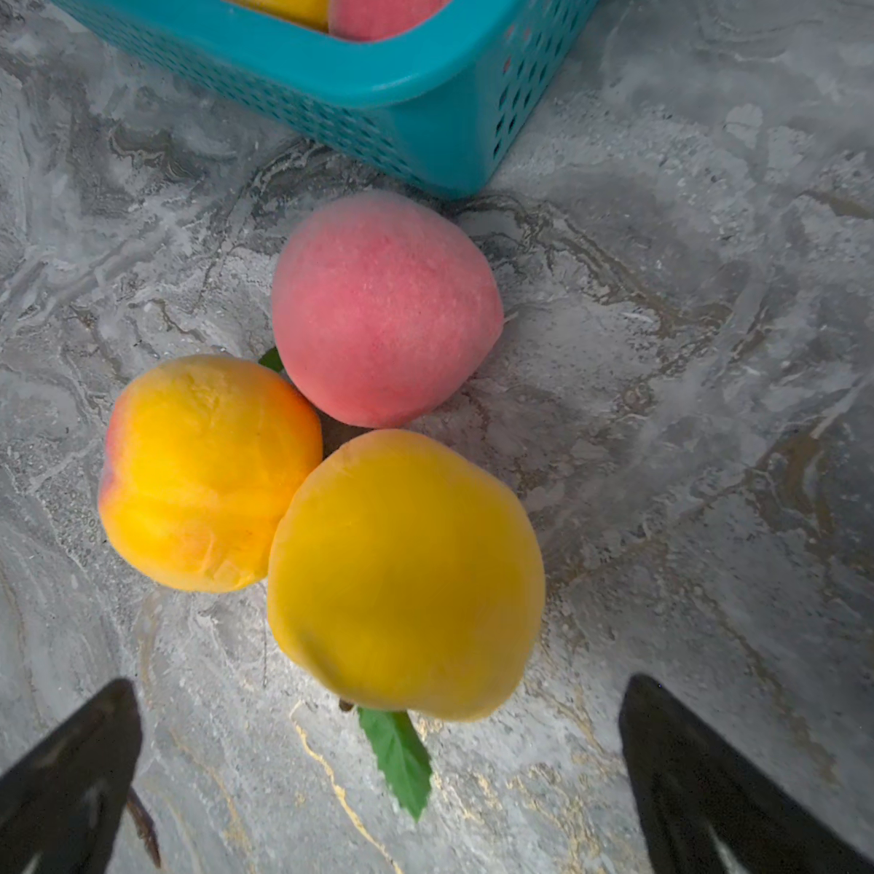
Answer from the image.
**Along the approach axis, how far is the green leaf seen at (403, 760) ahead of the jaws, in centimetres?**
1.9

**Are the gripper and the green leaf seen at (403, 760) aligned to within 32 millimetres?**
no

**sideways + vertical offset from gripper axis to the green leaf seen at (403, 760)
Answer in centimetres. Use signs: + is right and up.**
(0.4, -4.7)

